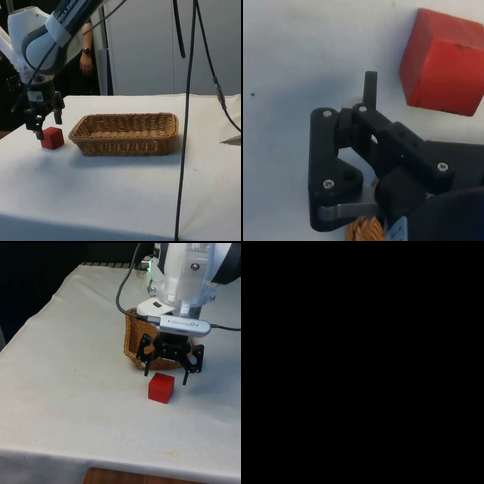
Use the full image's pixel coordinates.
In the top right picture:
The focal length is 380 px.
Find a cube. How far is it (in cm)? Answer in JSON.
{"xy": [451, 61], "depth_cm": 23.1}
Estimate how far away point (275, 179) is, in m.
0.339
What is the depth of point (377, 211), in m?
0.145
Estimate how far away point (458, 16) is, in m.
0.267
